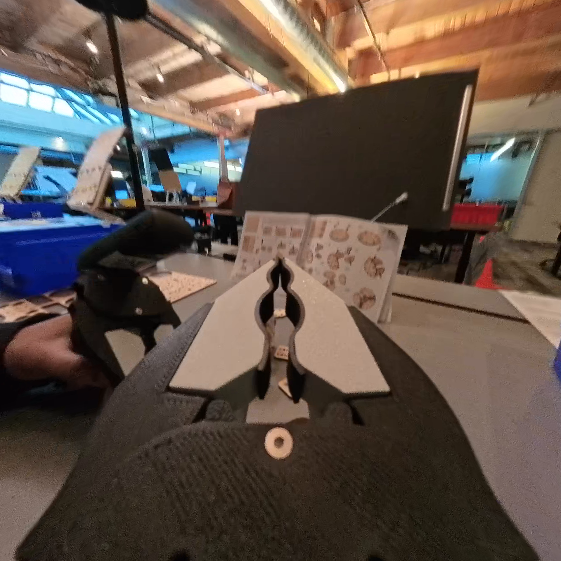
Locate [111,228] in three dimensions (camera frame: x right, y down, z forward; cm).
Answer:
(-50.8, -15.8, 70.8)

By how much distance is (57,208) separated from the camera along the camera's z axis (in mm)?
1663

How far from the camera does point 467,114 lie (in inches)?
15.93

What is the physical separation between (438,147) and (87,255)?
0.541 metres

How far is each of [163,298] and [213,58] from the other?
5.018m

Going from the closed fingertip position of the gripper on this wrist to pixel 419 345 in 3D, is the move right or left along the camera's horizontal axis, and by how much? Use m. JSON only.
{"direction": "right", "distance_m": 0.193}

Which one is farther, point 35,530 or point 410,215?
point 410,215

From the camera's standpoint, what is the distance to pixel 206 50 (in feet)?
11.718

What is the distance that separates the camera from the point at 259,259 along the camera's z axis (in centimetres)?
53.3

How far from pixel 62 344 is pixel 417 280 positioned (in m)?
0.670

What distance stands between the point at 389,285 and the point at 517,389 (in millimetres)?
194

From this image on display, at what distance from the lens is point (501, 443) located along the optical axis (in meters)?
0.198

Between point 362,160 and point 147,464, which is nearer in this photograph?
point 147,464

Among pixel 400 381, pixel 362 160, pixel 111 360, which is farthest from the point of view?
pixel 362 160

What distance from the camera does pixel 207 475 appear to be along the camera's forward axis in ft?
0.148

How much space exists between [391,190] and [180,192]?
283.5cm

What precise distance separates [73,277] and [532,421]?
0.734m

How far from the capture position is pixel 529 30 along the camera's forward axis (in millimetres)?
3372

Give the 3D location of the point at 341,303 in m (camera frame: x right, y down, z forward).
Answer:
(0.025, 0.009, 0.096)

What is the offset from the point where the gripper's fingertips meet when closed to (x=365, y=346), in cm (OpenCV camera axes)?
(2.8, 3.6, -7.6)

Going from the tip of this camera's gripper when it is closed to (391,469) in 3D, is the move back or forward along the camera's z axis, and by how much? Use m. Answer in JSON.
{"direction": "back", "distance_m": 0.107}

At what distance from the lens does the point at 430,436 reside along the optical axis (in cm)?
5.5

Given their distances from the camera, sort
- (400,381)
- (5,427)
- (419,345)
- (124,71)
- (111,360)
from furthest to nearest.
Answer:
(124,71), (419,345), (5,427), (111,360), (400,381)

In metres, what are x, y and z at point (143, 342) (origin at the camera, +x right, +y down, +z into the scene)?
(-0.120, 0.054, 0.206)

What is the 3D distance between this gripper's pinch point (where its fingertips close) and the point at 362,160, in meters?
0.417

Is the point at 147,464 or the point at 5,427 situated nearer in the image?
the point at 147,464

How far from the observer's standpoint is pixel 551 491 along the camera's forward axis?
16.5 centimetres
